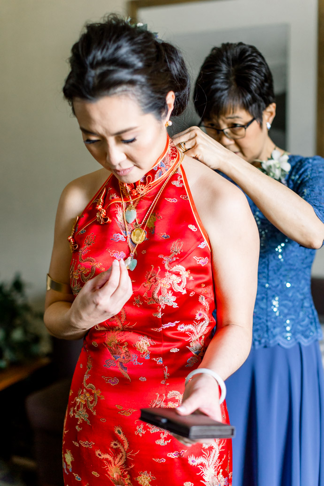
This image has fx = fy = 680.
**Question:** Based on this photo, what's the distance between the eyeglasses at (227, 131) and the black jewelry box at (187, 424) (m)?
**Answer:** About 0.89 m apart.

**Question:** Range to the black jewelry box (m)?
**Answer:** Maybe 1.07 m.

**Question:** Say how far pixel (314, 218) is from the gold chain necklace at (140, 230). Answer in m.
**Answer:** 0.44 m

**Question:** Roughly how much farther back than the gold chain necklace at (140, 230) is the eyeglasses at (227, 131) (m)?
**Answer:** Around 0.35 m, I think.

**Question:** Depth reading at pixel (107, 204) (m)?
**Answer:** Depth: 1.43 m.

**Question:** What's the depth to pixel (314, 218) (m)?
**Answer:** 1.57 m, roughly.

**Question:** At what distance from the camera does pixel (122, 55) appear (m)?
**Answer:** Maybe 1.24 m.

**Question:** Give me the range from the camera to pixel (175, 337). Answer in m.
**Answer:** Depth: 1.34 m.

